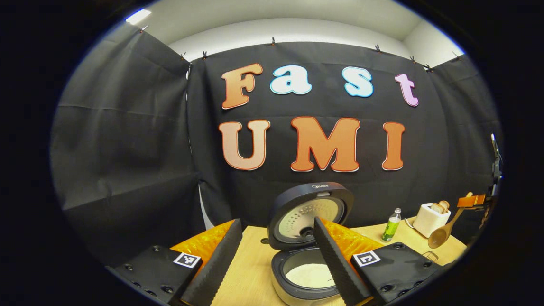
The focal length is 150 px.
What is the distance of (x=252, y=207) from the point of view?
85.9 cm

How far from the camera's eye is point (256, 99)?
0.785 m

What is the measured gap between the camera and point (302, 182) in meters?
0.754

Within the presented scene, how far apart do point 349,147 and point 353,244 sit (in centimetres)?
70.1

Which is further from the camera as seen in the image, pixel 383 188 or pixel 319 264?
pixel 383 188

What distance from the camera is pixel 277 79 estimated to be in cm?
75.9

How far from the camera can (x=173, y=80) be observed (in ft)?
2.406

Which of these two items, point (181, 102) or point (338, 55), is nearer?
point (338, 55)

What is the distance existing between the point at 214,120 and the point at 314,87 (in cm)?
63.0

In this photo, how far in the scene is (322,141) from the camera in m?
0.714

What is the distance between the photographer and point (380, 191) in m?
0.665

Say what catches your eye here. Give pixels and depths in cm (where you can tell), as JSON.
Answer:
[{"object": "open rice cooker", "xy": [305, 248], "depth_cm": 34.5}, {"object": "counter", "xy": [250, 286]}]

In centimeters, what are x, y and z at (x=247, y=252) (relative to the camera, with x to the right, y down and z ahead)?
(-11.1, 49.4, 52.4)

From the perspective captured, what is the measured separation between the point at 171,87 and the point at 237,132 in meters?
0.574

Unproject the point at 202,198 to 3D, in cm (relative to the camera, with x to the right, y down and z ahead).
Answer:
(-47.1, 34.8, 91.0)

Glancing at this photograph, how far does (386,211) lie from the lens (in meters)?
0.653

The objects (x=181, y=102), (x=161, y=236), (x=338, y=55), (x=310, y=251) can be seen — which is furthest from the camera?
(x=181, y=102)

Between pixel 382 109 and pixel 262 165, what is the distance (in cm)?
76.7
